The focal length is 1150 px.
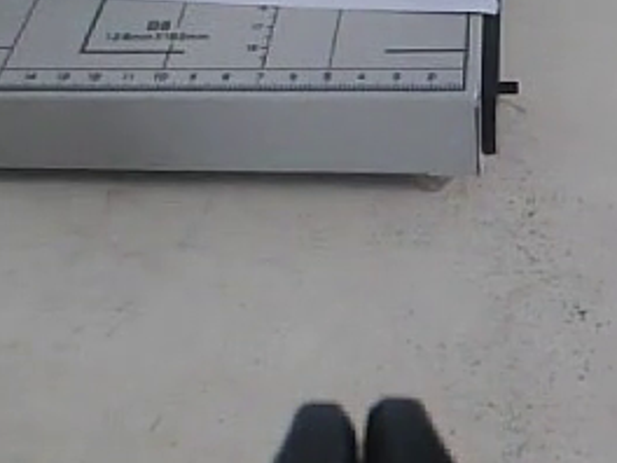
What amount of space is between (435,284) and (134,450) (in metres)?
0.093

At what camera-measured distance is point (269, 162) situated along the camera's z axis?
0.348 metres

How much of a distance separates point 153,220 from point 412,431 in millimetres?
253

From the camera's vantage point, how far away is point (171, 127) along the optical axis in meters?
0.343

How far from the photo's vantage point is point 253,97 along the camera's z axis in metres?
0.329

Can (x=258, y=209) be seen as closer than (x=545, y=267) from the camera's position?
No

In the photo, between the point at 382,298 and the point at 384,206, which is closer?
the point at 382,298

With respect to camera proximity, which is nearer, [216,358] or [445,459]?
[445,459]

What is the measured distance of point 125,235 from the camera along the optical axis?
1.154 ft

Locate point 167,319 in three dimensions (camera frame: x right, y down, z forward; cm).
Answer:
(-4.0, 2.4, 32.8)

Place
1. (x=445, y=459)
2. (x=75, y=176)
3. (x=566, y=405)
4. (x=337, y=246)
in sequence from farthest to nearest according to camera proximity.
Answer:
(x=75, y=176)
(x=337, y=246)
(x=566, y=405)
(x=445, y=459)

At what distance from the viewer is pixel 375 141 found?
0.334 metres

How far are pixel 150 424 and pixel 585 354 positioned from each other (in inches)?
4.53

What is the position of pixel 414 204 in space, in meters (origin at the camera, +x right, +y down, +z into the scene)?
(0.032, -0.008, 0.344)

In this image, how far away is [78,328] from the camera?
1.081 ft

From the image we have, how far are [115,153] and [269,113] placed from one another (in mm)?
53

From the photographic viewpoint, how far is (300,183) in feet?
1.169

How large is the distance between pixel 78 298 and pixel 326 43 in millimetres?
104

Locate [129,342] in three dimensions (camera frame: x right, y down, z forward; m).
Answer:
(-0.049, 0.031, 0.324)

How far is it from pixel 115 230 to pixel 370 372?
0.096 meters

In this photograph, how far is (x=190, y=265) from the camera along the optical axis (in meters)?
0.340

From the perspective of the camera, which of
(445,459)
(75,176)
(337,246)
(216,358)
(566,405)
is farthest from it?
(75,176)

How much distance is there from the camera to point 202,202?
357 mm
